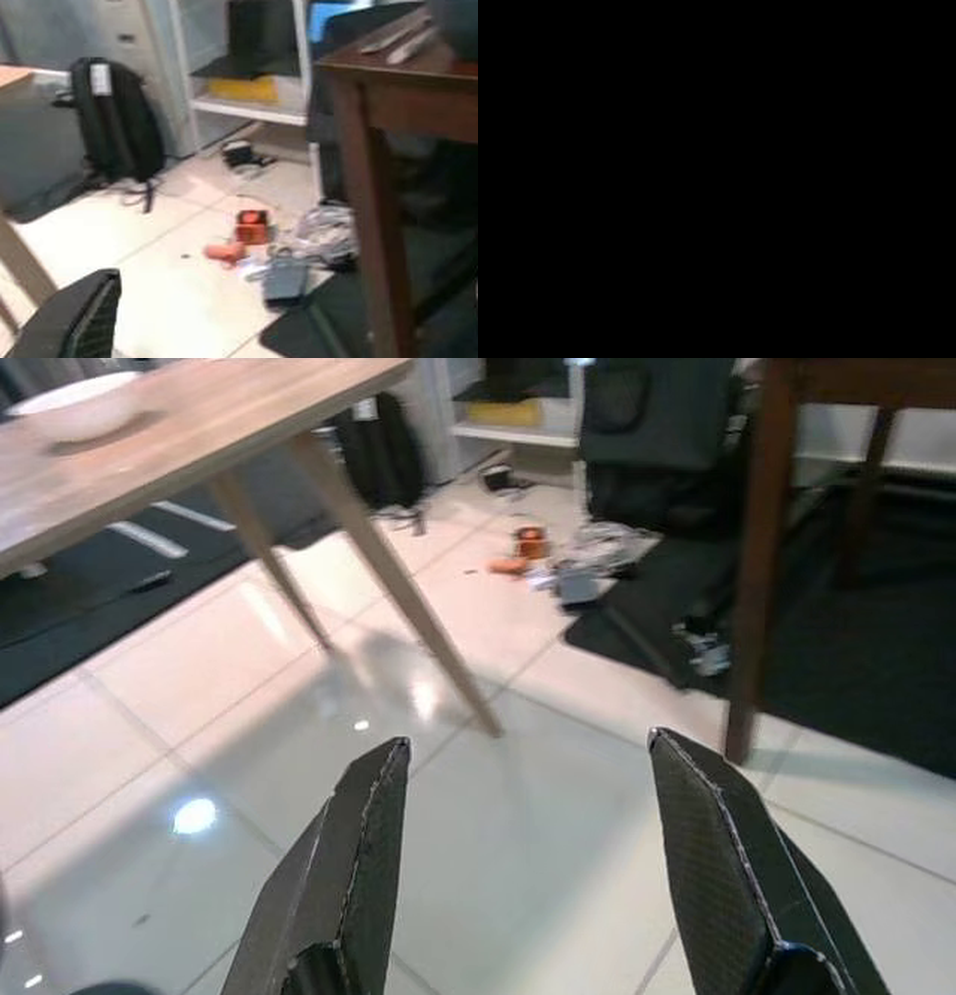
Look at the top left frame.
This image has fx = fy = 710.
Between the spot at pixel column 461, row 54 and the spot at pixel column 67, row 343, how far is it (millimetres)? Roughly 639 millimeters
For this image, determine the depth of the spot at pixel column 386, row 169. [millimetres] Roughly 781 millimeters
What is the distance between the camera and the spot at pixel column 444, row 23 (millimetres)? Roughly 656 millimeters
Guess how far the spot at pixel column 38, row 334 is from the lens. [millimetres] Roughly 88 millimeters
